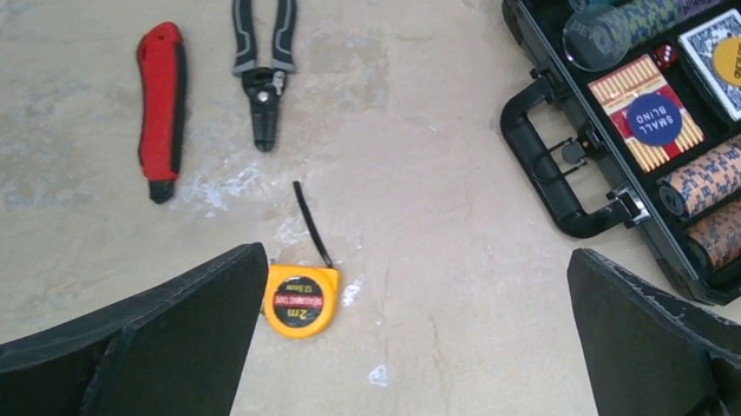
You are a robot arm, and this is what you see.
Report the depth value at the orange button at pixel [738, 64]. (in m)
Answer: 0.457 metres
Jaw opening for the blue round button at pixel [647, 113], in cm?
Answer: 4.8 centimetres
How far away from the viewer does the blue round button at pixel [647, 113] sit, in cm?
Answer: 43.9 centimetres
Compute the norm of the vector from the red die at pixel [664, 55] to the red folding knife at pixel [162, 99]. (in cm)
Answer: 44.6 centimetres
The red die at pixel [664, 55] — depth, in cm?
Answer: 45.8 centimetres
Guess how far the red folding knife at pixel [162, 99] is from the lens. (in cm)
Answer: 43.8 centimetres
